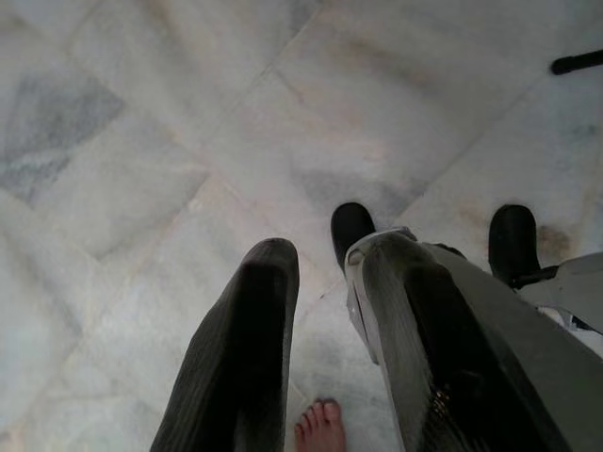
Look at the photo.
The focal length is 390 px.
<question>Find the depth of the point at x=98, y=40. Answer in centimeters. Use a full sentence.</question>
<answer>The range from the camera to the point at x=98, y=40 is 64.9 cm.</answer>
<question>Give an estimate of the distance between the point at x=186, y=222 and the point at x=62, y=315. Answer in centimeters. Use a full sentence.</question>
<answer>Measured point to point, the point at x=186, y=222 and the point at x=62, y=315 are 29.5 cm apart.</answer>
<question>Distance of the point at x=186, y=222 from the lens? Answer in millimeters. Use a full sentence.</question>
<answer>In this image, the depth of the point at x=186, y=222 is roughly 662 mm.</answer>
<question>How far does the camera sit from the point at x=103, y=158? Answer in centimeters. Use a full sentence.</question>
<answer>The point at x=103, y=158 has a depth from the camera of 66.2 cm.</answer>
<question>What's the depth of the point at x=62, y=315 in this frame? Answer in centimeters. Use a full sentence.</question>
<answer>In camera coordinates, the point at x=62, y=315 has a depth of 69.3 cm.</answer>
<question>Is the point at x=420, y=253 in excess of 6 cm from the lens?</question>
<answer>yes</answer>
